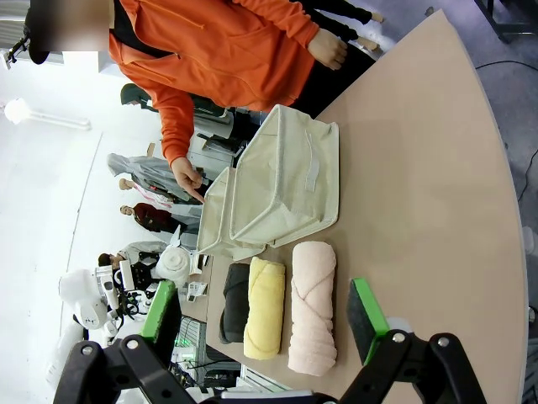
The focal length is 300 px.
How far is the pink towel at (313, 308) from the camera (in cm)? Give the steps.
Real size: about 6.8 cm
Opposite edges: (290, 307), (332, 309)
Apparent size = sqrt((332 - 290)^2 + (309 - 307)^2) = 42 px
Depth = focal length * real size / apparent size = 300 * 6.8 / 42 = 48.6 cm
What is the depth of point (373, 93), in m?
0.504
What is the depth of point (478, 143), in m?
0.295
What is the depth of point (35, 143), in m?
4.050
